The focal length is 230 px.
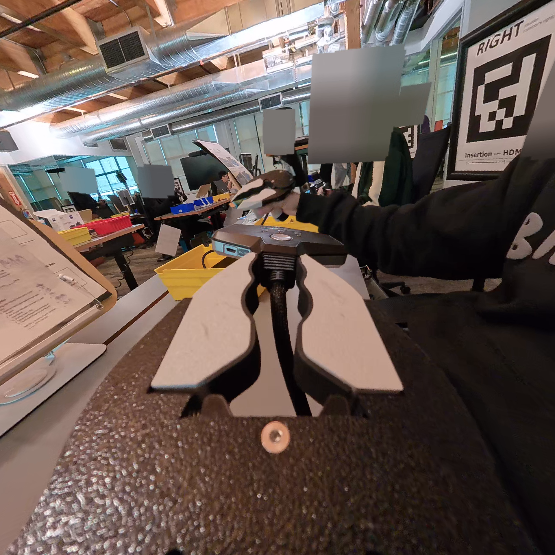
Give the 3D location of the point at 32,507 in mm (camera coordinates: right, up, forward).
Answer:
(-270, -253, 256)

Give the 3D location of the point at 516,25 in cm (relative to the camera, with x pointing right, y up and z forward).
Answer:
(44.9, 47.3, 43.6)

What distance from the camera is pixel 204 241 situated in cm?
105.7

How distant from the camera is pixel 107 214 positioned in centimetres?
494.3

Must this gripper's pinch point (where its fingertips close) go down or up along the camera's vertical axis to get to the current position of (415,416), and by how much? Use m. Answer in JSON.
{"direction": "down", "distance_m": 0.044}

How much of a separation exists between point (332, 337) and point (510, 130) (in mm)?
710

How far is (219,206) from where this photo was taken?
393.8 cm

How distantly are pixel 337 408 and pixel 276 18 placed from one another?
4.04 metres

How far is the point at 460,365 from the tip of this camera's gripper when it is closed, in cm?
22.6

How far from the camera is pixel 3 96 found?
3.55m

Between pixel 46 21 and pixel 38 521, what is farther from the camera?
pixel 46 21

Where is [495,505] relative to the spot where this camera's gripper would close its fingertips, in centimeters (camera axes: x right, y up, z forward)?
(4.1, -5.3, -10.0)

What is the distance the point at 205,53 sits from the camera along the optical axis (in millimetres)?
3094

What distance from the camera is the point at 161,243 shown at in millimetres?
3515

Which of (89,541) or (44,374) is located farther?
(44,374)

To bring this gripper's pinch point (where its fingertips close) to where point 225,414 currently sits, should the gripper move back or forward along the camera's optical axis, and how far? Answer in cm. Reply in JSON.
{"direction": "back", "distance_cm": 8.7}

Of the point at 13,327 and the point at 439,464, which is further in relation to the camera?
the point at 13,327

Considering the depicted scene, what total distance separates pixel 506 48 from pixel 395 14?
4.10 m

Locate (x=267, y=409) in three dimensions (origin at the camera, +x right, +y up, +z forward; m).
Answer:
(-0.013, -0.176, 0.310)

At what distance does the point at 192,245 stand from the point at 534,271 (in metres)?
1.00

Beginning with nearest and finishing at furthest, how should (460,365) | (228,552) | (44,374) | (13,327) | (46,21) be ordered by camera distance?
(228,552) < (460,365) < (13,327) < (44,374) < (46,21)

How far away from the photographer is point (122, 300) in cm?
74.3

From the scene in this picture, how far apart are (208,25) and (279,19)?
0.87 meters

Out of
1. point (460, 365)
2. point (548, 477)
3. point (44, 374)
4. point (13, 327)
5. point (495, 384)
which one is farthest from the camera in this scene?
point (44, 374)

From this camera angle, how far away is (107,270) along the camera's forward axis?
3.98m

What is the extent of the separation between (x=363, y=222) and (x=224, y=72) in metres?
6.05

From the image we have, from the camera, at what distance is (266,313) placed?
52.3cm
